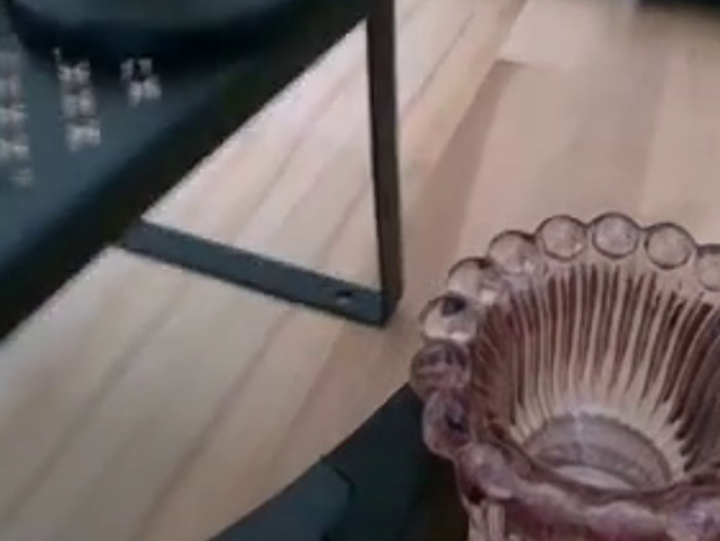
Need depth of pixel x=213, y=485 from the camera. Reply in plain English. Pixel x=213, y=485 sits 10.2 inches from the camera.
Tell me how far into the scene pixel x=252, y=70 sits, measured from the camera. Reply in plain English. The z-distance from the camera to pixel x=252, y=70 is 6.9 inches.
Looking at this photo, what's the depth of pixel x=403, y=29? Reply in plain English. In this image, the depth of pixel x=403, y=29 is roughly 18.9 inches.
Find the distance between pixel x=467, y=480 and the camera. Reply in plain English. Pixel x=467, y=480 sits 3.0 inches from the camera.
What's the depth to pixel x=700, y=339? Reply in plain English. Seen from the camera, pixel x=700, y=339 lies at a depth of 3.4 inches.
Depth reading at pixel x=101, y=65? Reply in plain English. Pixel x=101, y=65 has a depth from the camera of 6.9 inches.
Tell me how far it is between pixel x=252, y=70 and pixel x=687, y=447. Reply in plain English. The vector from pixel x=252, y=70 to pixel x=687, y=447 has a length of 4.7 inches.
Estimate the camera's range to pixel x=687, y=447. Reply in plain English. The range from the camera to pixel x=687, y=447 is 3.6 inches.
